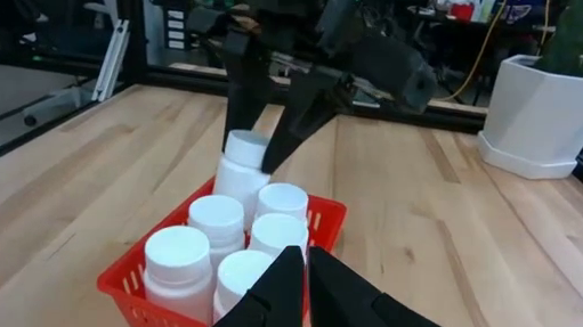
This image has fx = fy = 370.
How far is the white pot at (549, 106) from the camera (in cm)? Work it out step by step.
True size ≈ 13.7 cm
Opposite edges: (529, 178), (561, 76)
Apparent size = √((561 − 529)² + (178 − 76)²) = 107 px
Distance from the camera = focal length × true size / apparent size = 370 × 13.7 / 107 = 47.4 cm
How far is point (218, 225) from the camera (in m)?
0.232
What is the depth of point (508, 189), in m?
0.476
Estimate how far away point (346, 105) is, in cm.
25.6
